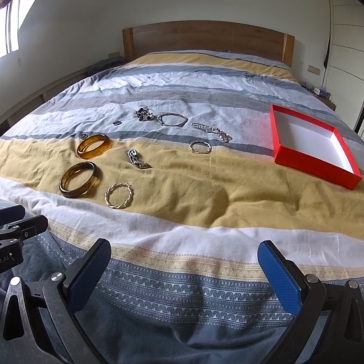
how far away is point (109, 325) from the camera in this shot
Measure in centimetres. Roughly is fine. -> 12 centimetres
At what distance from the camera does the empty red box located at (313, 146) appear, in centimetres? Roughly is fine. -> 32 centimetres
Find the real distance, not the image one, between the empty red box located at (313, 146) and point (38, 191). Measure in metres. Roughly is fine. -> 0.60 metres
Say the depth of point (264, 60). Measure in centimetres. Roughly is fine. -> 116 centimetres
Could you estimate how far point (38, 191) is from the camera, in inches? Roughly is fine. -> 10 inches
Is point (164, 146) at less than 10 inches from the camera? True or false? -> false
